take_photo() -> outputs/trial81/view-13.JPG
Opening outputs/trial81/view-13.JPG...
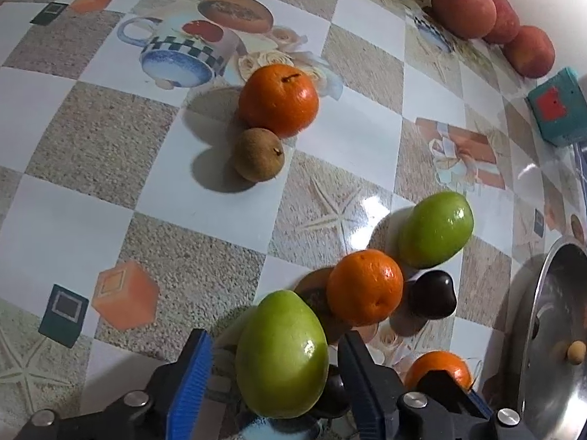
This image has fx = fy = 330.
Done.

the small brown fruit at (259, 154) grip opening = 1 inch
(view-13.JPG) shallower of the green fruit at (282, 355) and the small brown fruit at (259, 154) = the green fruit
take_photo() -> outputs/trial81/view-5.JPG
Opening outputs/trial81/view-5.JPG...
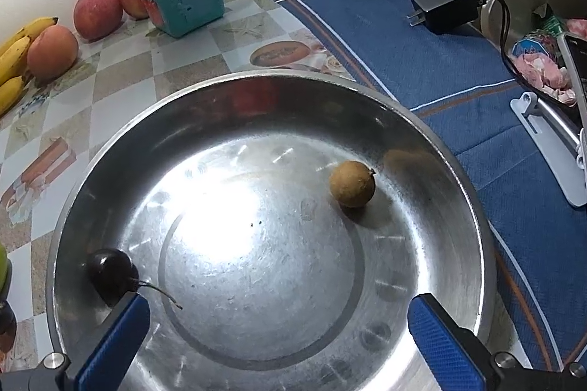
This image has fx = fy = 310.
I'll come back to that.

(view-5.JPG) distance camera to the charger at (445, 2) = 9 inches
